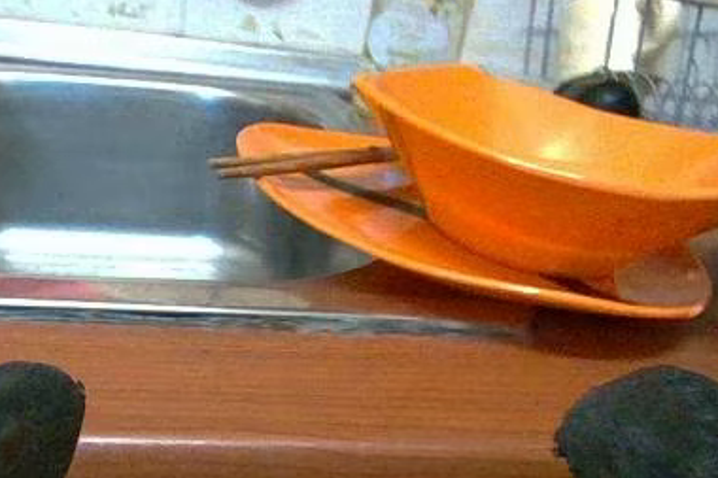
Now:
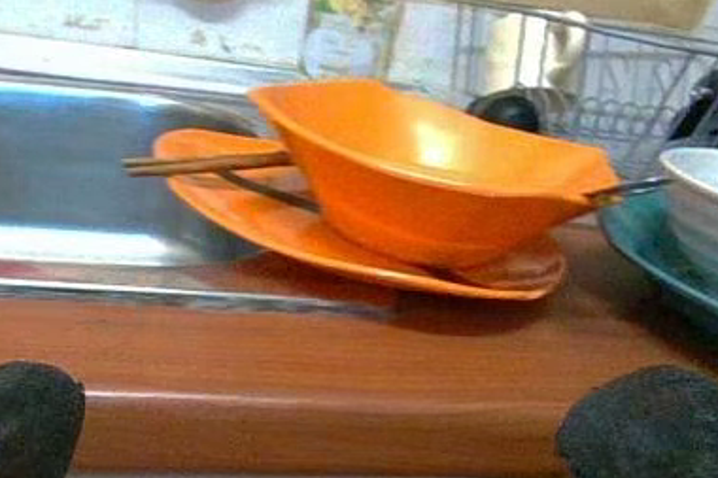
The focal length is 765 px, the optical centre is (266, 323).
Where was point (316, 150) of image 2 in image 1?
[435, 144]
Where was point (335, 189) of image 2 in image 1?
[452, 190]
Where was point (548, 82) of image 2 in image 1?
[636, 64]
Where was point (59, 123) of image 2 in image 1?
[106, 118]
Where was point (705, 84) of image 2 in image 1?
out of view
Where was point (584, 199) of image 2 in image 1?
out of view
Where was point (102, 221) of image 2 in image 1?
[152, 222]
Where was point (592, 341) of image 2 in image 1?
out of view
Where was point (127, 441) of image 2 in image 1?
out of view
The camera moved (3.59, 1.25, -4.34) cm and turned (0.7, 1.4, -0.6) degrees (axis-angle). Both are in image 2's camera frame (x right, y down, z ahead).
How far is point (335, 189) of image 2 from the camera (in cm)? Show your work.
In image 1: (452, 190)
Lens distortion: small
With the camera's turn undone = (452, 190) rotated by (-0.7, -1.4, 0.6) degrees = (433, 202)
Parallax in x = 433 − 335 = 98 px
Pixels from centre = 433 − 266 = 167 px
Depth = (focal length × move right − pixels from centre × move ahead) ÷ parallax = (765 × 3.59 − 167 × (-4.34)) ÷ 98 = (2746.35 − (-724.78)) ÷ 98 = 3471.13 ÷ 98 = 35.4 cm
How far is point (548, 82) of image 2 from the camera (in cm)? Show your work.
In image 1: (636, 64)
Lens distortion: small
With the camera's turn undone = (636, 64) rotated by (-0.7, -1.4, 0.6) degrees = (614, 81)
Parallax in x = 614 − 548 = 66 px
Pixels from centre = 614 − 266 = 348 px
Depth = (focal length × move right − pixels from centre × move ahead) ÷ parallax = (765 × 3.59 − 348 × (-4.34)) ÷ 66 = (2746.35 − (-1510.32)) ÷ 66 = 4256.67 ÷ 66 = 64.5 cm
